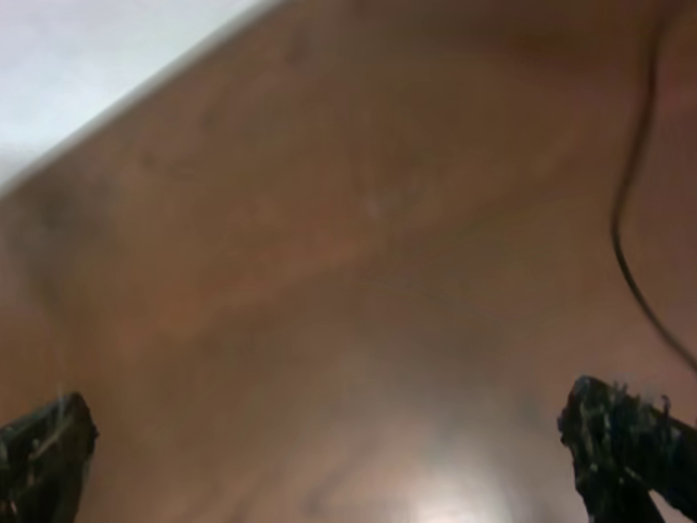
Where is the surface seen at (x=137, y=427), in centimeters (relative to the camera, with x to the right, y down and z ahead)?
(-26.9, 21.2, 58.0)

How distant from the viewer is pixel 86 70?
57.5 centimetres

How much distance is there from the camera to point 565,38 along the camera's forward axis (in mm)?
464

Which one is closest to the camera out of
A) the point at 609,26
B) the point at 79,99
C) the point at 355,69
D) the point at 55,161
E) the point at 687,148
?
the point at 687,148

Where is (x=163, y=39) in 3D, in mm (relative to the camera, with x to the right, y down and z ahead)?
(-235, -281, 578)

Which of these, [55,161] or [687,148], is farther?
[55,161]

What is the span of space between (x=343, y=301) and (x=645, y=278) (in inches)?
10.81

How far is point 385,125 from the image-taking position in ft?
1.695

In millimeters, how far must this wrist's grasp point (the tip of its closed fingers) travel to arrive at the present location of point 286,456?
452

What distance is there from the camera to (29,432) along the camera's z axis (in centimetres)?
7.3

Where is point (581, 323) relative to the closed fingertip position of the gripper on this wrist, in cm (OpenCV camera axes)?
(21.1, 2.0, 33.3)

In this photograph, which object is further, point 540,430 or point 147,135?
point 147,135

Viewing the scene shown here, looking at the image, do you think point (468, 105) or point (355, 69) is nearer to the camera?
point (468, 105)

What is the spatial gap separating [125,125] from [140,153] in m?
0.056

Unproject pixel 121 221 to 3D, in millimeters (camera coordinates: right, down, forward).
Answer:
(-317, -56, 634)

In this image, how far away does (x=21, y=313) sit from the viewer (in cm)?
68.3

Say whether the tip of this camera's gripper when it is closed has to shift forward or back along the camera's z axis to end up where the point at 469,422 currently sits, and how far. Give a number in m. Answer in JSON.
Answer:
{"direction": "forward", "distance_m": 0.354}

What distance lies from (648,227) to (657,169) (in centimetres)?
5.1

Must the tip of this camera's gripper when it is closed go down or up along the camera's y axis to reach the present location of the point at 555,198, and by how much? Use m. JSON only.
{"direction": "up", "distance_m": 0.093}

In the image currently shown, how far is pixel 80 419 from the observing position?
90mm

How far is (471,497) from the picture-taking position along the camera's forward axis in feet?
1.445

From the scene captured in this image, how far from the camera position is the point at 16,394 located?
665 millimetres

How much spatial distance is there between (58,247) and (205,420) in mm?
358

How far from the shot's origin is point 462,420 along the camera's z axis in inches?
17.79

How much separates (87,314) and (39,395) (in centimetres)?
14.5

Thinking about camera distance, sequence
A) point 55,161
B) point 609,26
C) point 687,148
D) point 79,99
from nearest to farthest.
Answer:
1. point 687,148
2. point 609,26
3. point 79,99
4. point 55,161

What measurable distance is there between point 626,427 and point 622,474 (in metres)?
0.011
